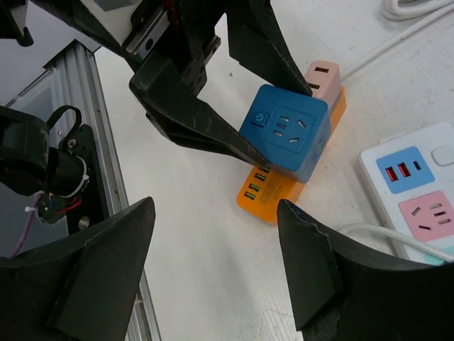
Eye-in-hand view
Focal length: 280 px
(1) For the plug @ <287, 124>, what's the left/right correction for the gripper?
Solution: Approximately 5.3 cm to the right.
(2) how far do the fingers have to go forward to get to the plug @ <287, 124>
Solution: I'd say 8.5 cm.
